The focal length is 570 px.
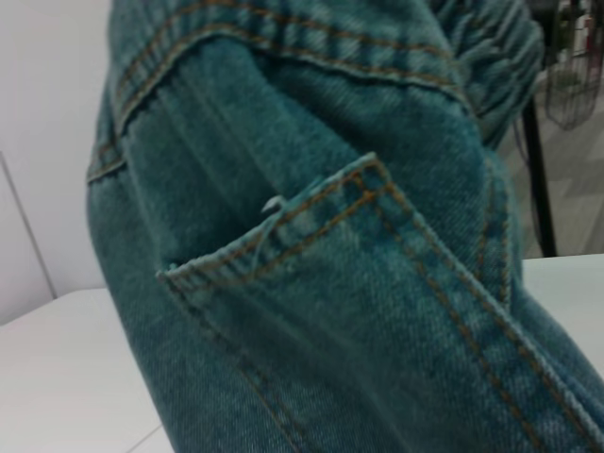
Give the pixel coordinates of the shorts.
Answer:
(330,282)

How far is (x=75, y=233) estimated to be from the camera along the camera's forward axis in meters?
0.99

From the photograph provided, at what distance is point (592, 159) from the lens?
2932mm

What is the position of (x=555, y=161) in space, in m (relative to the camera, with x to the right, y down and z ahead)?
(1.356, -0.352, 3.029)

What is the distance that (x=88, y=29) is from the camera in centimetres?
84.6

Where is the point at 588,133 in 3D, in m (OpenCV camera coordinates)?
(1.641, -0.537, 3.255)

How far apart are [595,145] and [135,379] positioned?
10.251 ft

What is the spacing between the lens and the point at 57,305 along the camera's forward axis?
0.99 metres

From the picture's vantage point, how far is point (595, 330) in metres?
0.41

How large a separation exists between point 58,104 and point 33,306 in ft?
1.21

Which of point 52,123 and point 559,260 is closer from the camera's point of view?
point 559,260

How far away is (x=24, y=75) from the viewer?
911 millimetres

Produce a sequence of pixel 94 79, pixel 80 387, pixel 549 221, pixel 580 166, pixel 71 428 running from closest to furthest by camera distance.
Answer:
pixel 71 428, pixel 80 387, pixel 94 79, pixel 549 221, pixel 580 166

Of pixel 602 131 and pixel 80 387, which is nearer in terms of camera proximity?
pixel 80 387

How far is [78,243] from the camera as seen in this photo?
99.8 centimetres

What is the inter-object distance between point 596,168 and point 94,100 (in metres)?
2.64

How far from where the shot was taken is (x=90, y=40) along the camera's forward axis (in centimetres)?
84.9

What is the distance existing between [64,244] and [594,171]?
2.59 m
